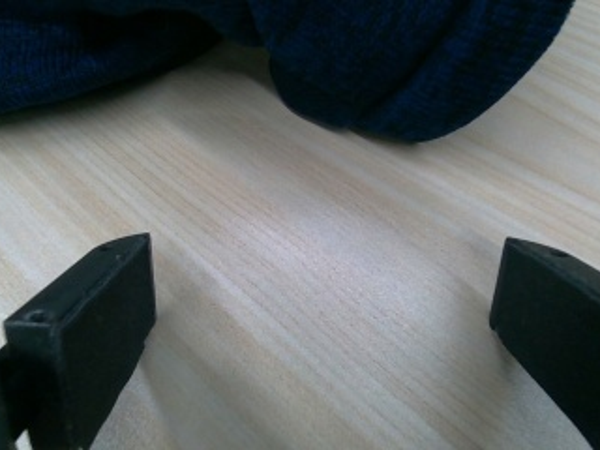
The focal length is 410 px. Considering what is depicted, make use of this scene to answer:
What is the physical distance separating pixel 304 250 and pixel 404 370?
39mm

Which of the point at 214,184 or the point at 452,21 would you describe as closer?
the point at 452,21

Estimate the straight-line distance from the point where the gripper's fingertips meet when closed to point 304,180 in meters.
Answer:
0.02

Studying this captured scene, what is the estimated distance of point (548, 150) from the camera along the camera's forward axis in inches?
5.19

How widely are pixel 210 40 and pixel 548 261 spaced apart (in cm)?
13.0

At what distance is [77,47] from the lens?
121 millimetres

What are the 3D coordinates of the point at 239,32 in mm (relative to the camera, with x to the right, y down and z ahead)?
(-18, -57, 119)

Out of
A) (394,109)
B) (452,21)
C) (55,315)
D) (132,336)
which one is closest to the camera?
(55,315)

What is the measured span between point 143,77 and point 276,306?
0.10 meters

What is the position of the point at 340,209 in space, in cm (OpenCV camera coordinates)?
(1.2, -0.5, 11.9)

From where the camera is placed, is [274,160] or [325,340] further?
[274,160]

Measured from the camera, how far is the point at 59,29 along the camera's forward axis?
0.384ft

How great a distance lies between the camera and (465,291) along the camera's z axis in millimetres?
109

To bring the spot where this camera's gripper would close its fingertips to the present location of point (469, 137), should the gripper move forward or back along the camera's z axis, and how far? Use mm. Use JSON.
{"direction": "forward", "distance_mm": 20}

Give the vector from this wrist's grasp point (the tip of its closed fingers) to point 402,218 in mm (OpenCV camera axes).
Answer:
(25, -8, 5)

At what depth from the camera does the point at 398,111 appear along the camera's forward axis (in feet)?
0.39

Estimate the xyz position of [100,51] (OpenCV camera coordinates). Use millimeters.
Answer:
(-62, -54, 124)

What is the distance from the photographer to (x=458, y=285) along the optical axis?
11.0 centimetres

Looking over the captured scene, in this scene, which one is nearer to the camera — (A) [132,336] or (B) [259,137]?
(A) [132,336]

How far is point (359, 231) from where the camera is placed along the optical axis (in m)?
0.12

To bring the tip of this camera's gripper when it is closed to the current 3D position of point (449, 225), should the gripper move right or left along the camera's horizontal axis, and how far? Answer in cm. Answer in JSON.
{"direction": "right", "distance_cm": 3.8}

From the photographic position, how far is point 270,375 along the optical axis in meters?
0.10

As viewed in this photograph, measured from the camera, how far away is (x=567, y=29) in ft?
0.52

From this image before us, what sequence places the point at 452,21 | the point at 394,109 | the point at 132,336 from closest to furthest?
the point at 132,336 < the point at 452,21 < the point at 394,109

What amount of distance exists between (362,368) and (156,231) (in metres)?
0.07

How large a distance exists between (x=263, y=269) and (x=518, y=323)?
0.06 m

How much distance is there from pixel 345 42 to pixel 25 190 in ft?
0.34
